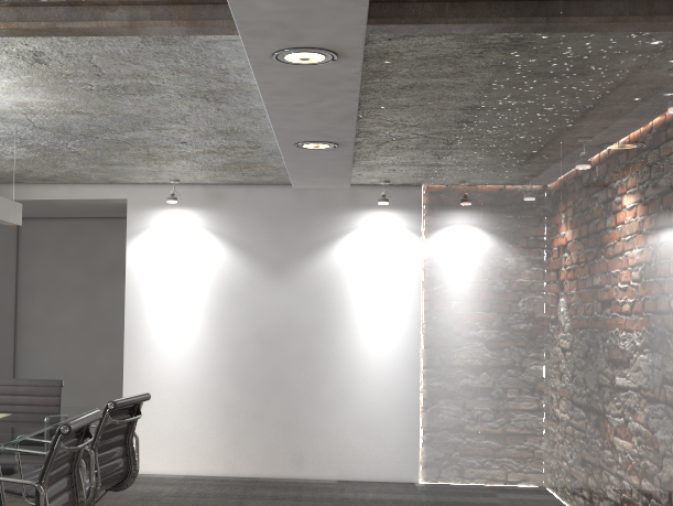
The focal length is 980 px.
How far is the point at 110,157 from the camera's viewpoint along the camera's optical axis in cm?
597

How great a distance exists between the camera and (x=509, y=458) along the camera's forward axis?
3441 millimetres

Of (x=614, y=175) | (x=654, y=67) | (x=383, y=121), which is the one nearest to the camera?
(x=654, y=67)

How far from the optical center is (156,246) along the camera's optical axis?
7.17m

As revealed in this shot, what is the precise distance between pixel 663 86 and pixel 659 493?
2.49 ft

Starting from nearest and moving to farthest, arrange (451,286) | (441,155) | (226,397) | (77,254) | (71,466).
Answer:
1. (71,466)
2. (451,286)
3. (441,155)
4. (226,397)
5. (77,254)

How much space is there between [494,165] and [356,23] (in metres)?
1.30

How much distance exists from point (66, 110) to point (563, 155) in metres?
2.70

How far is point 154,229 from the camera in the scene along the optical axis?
7181 millimetres

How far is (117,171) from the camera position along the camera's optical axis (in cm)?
659

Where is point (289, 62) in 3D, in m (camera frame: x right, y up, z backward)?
(-0.15, 0.61, -3.15)

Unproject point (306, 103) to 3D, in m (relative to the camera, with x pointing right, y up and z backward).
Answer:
(-0.12, 0.58, -3.78)

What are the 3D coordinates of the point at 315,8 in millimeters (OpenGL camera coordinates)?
(-57, 649, -2611)

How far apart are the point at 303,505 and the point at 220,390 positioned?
132 cm

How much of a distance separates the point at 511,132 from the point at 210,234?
13.1 ft

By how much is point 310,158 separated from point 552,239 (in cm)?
245

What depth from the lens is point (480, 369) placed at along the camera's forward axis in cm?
415

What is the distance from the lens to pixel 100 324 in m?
8.50

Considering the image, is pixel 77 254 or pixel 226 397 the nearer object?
pixel 226 397

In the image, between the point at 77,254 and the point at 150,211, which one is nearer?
the point at 150,211

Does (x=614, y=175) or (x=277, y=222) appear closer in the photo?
(x=614, y=175)

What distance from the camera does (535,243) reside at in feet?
10.0

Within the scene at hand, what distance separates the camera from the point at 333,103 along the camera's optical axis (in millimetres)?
3780
